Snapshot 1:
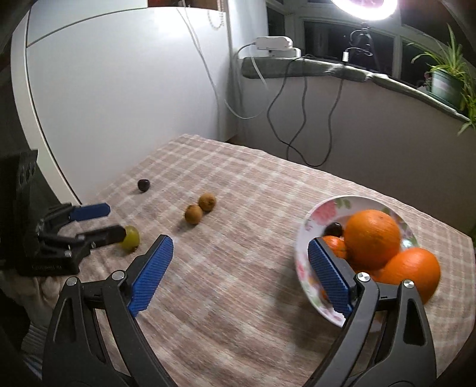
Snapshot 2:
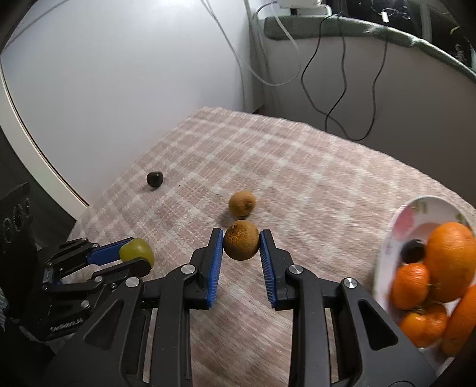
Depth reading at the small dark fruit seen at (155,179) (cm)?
24.2
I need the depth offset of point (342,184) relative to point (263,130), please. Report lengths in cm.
-9.5
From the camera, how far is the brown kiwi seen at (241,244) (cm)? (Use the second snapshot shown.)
11.2
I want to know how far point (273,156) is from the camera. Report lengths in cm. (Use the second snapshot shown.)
24.0
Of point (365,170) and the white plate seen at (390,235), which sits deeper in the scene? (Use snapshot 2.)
point (365,170)
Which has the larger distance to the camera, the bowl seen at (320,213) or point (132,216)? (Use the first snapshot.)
point (132,216)
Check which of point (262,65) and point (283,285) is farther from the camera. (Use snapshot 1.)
point (262,65)
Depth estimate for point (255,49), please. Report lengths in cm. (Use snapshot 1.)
53.7
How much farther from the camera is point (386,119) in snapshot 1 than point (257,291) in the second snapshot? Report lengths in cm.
23.8
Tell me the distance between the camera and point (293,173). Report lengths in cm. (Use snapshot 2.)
21.4
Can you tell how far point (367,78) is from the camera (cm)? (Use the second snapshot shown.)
31.3
